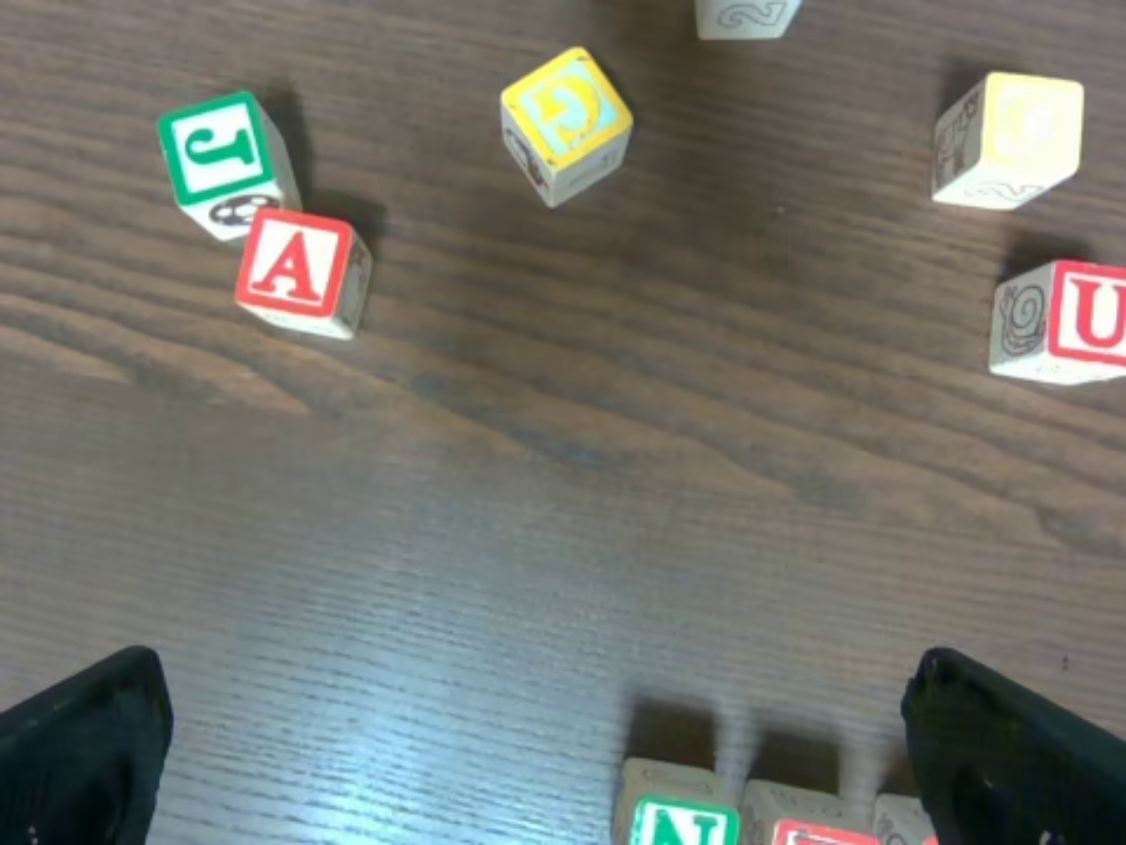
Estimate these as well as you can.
Picture a shutter sliding down over the image from the top. Which gets covered first: the green-R wooden cube at (221, 137) or the red-bordered cube at (303, 273)?

the green-R wooden cube

Suppose the picture is shown in a mirror. Does the red-bordered cube at (303, 273) then appear on the left?

no

Using the usual image convention with the origin at the top-left corner, which has a smaller row index: the green-R wooden cube at (221, 137) or the red-bordered cube at (303, 273)?

the green-R wooden cube

